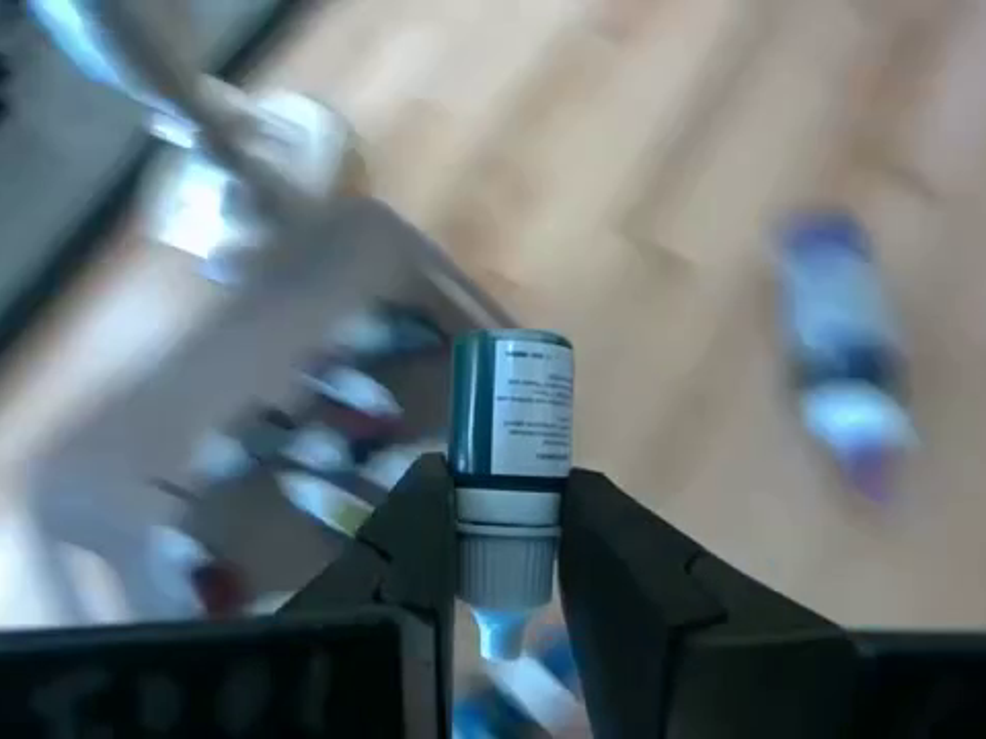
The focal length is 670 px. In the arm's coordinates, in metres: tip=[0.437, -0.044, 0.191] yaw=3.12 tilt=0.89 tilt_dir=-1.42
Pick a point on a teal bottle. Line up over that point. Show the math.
Teal bottle: at (510, 407)
Where the gripper would land: (521, 491)
Error right in the picture ≈ 0.001 m
Error up in the picture ≈ 0.006 m
Picture right, in the arm's axes = (cos(yaw), sin(yaw)) = (cos(3.12), sin(3.12)) = (-1.000, 0.022)
Picture up, in the arm's axes = (-sin(yaw), cos(yaw)) = (-0.022, -1.000)
Move = error right × picture right + error up × picture up = 0.001 × (-1.000, 0.022) + 0.006 × (-0.022, -1.000) = (-0.001, -0.006) m
Goal = tip + move = (0.437, -0.044) + (-0.001, -0.006) = (0.436, -0.050) m
Distance to move = √((-0.001)² + (-0.006)²) = 0.006 m
Lined up before the move (within 0.02 m)? 0.006 < 0.02, so yes
